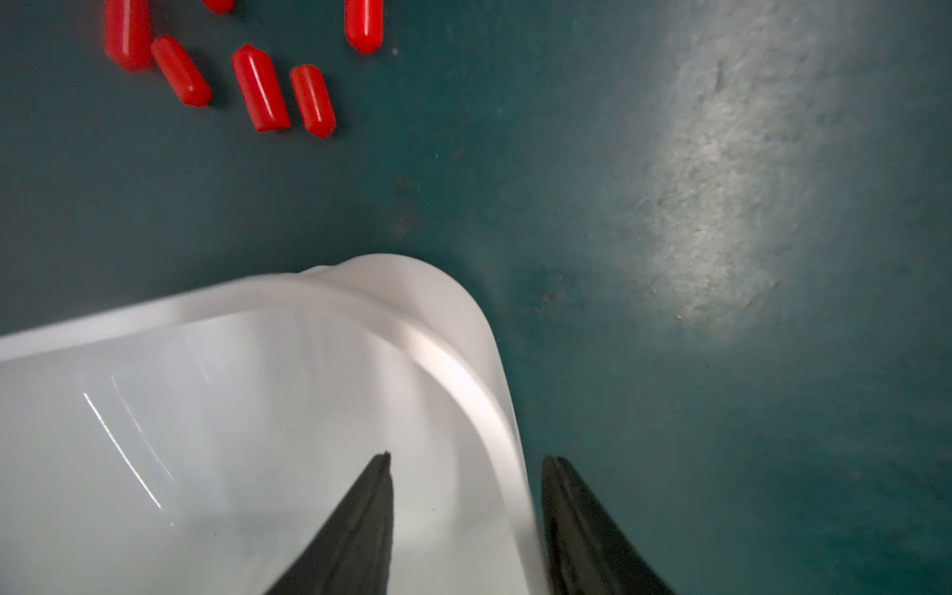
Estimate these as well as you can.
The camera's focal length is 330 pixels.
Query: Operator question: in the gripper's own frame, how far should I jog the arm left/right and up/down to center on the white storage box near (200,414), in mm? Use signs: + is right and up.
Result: (-131, -34)
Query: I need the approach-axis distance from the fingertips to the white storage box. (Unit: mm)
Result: 55
